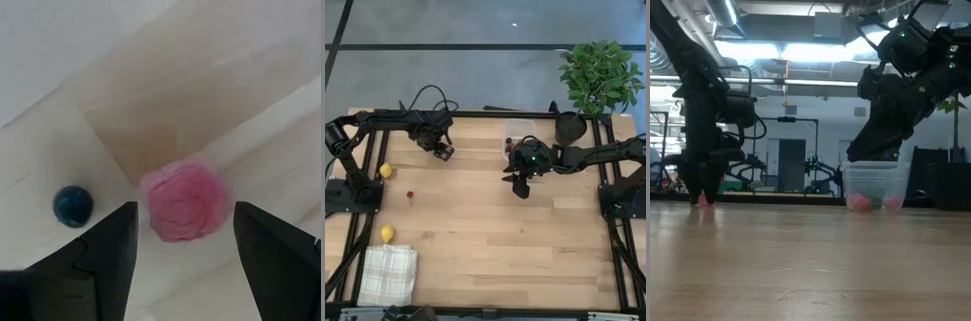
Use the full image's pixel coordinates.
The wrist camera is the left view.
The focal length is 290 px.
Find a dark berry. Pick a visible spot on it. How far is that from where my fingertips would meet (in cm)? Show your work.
Where the fingertips would meet: pixel (179, 213), depth ≈ 11.0 cm
Dark berry: pixel (72, 205), depth ≈ 11.3 cm
Forward = object depth − fingertip depth = 11.3 − 11.0 = 0.3 cm
Right of the fingertips ≈ -4.1 cm
Down from the fingertips ≈ -0.3 cm
Distance = √(forward² + right² + down²) = √(0.3² + (-4.1)² + (-0.3)²) = 4.1 cm
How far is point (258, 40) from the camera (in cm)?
10.4
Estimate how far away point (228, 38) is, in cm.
10.4
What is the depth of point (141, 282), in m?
0.124
